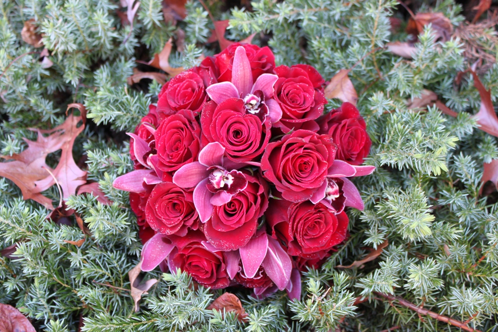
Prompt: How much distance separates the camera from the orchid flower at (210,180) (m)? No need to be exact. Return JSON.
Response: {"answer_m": 0.44}

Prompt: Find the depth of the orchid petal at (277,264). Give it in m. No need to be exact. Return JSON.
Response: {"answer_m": 0.46}

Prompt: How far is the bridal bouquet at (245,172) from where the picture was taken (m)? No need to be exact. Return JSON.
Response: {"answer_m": 0.44}

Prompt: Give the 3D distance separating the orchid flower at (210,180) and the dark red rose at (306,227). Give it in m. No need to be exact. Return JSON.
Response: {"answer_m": 0.09}

